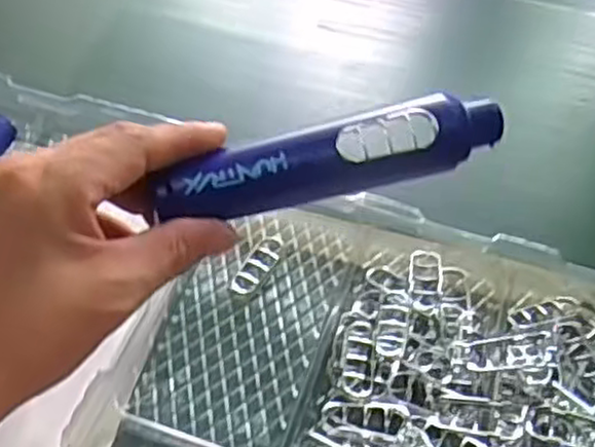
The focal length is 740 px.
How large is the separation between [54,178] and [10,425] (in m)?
0.210

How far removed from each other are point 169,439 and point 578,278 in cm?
30.9

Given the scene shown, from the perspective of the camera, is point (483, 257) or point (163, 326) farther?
point (483, 257)

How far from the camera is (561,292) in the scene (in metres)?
0.512

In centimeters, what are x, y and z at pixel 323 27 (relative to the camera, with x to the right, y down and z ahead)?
(2.5, -19.1, 72.3)

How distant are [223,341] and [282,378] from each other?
0.150 ft

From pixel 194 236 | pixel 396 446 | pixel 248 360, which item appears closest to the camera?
pixel 194 236

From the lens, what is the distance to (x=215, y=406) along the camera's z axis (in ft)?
1.468

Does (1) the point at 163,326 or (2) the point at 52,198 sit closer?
(2) the point at 52,198

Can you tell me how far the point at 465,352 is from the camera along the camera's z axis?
0.464 m

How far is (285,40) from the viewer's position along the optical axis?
712 mm

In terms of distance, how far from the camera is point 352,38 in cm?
71.8

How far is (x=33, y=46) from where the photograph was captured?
663 millimetres

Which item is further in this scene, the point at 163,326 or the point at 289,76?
the point at 289,76

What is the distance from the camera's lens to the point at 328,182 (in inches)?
13.37

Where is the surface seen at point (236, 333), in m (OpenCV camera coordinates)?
(-0.039, 0.071, 0.482)

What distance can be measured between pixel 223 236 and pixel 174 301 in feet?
0.599

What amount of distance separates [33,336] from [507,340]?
0.301 metres

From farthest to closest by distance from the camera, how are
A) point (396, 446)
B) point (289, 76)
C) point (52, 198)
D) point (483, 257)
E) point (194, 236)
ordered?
point (289, 76) → point (483, 257) → point (396, 446) → point (194, 236) → point (52, 198)

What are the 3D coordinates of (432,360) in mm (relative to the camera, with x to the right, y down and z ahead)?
(84, 85, 462)

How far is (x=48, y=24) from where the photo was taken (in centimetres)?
68.8

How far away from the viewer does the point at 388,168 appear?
34.6 centimetres

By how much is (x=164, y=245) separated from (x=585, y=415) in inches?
11.44
